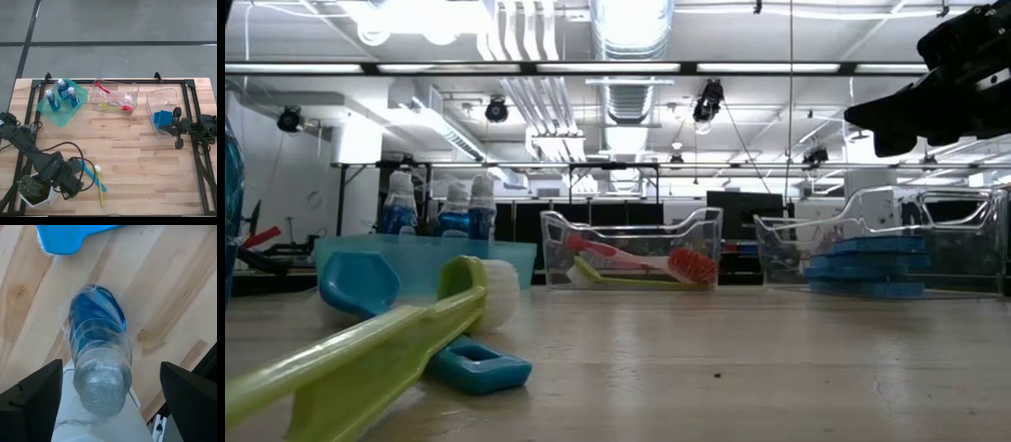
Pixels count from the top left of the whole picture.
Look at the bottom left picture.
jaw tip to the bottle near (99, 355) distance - 1.6 cm
